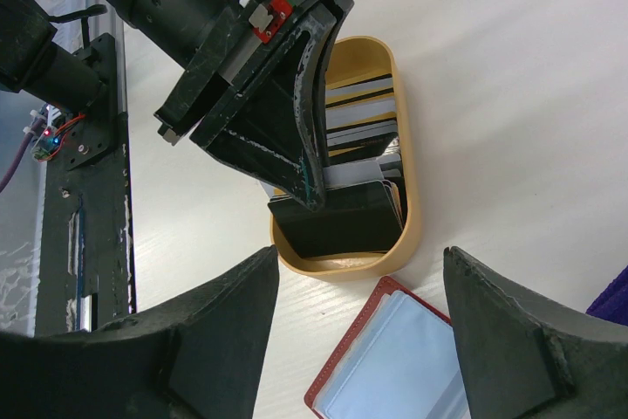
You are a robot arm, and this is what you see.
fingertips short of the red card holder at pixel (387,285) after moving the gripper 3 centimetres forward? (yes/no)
yes
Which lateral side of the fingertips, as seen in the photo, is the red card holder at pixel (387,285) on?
right
